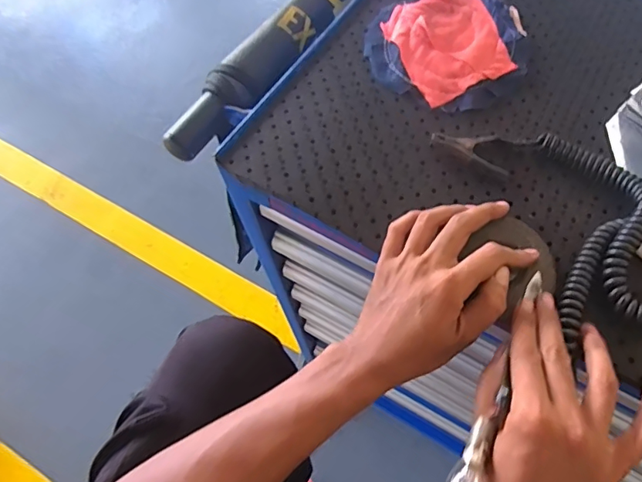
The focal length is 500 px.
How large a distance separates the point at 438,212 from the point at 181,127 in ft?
0.98

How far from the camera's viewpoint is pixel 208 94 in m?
0.57

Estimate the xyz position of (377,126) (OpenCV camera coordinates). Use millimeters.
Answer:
(57, -112, 481)

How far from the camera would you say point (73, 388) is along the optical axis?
1.80 metres

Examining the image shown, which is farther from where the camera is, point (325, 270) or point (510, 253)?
point (325, 270)

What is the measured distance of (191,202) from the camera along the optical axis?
189.4 cm

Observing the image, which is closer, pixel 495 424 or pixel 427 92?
pixel 495 424

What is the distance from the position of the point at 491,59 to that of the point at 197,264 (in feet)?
4.08

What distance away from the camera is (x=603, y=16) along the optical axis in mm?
545

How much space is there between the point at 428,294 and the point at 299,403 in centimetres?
12.5

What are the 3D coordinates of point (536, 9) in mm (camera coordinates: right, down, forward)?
(250, -268, 546)

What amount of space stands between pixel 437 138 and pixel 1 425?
1.83 meters

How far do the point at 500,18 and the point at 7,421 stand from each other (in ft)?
6.18

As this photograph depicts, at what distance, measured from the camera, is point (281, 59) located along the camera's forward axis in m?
0.60

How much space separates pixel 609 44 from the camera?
20.58 inches

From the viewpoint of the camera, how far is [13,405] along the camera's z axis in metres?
1.74

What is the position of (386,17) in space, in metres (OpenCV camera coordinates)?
(0.075, -0.252, 0.551)

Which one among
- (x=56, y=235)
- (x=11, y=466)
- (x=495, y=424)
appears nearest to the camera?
(x=495, y=424)

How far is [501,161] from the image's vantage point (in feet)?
1.49

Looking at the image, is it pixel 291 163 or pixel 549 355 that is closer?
pixel 549 355

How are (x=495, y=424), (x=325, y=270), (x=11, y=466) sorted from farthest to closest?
(x=11, y=466), (x=325, y=270), (x=495, y=424)

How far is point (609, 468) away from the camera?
1.028 feet

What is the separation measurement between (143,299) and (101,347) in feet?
0.71
